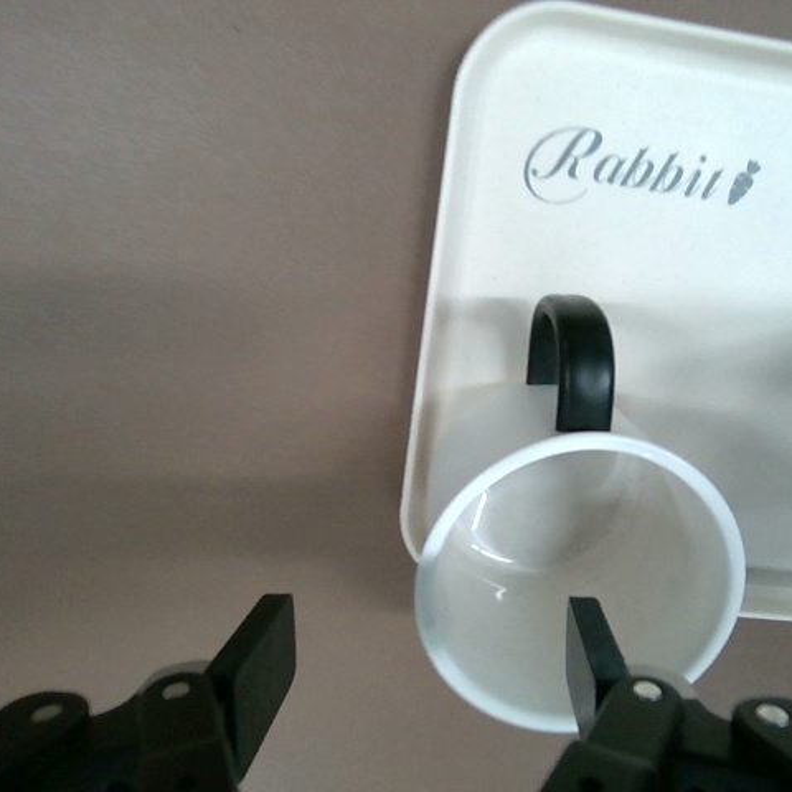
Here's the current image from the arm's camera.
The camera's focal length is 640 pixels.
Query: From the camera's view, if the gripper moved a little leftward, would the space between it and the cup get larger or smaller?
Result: larger
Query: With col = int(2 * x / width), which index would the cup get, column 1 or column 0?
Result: column 1
